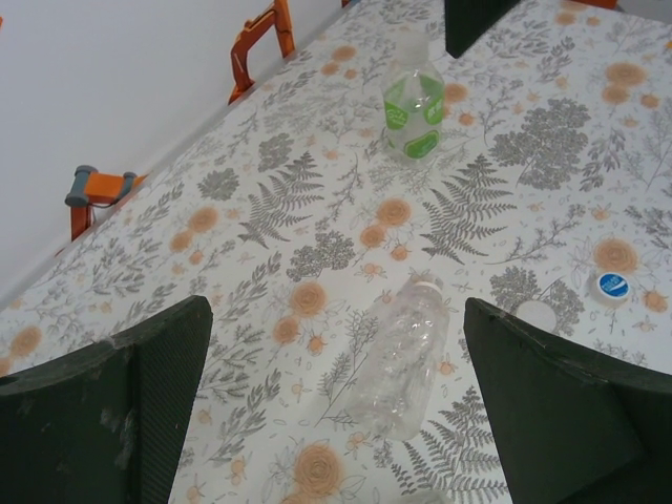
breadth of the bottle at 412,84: 6.5 cm
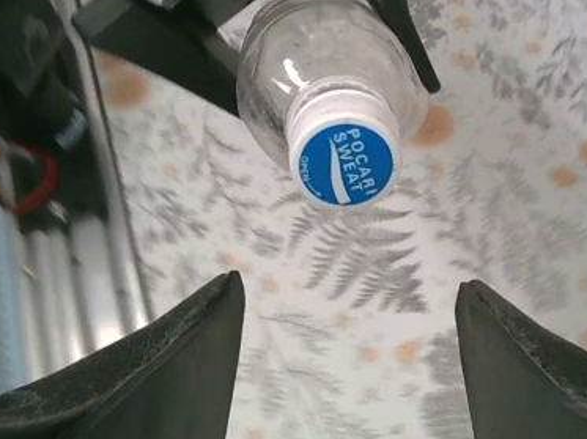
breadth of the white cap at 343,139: 3.1 cm
